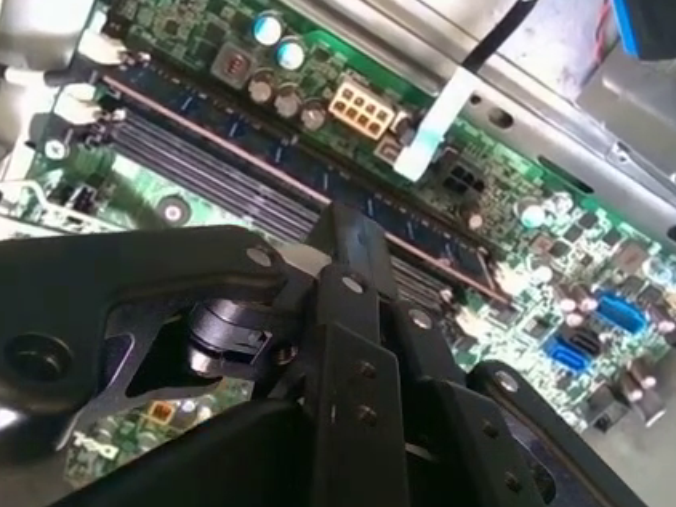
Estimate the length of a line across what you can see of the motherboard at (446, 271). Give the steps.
Physical size: about 23.0 cm
Edge pixels: (88, 74), (656, 387)
Size in pixels = sqrt((656 - 88)^2 + (387 - 74)^2) = 649 px
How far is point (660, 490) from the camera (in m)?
0.230
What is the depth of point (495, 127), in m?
0.216
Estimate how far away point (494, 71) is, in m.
0.213
